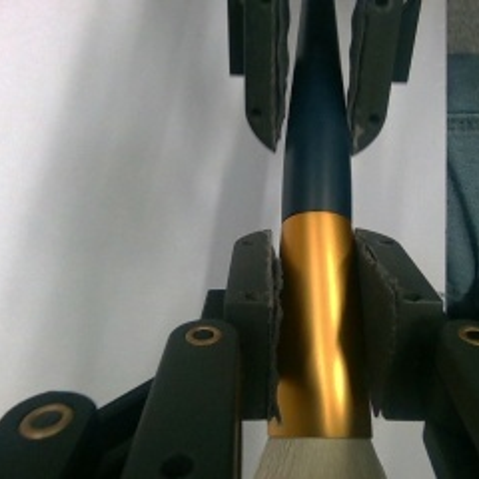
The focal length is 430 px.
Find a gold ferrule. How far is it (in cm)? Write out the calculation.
Location: (324, 404)
Opposite edges: (320, 212), (320, 436)
Size in the image = 436 - 212 = 224 px
Actual size ≈ 4.3 cm
Distance = focal length * actual size / size in the image = 430 * 4.3 / 224 = 8.3 cm
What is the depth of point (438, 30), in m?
0.195
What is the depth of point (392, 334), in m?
0.069
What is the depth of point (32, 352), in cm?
16.3
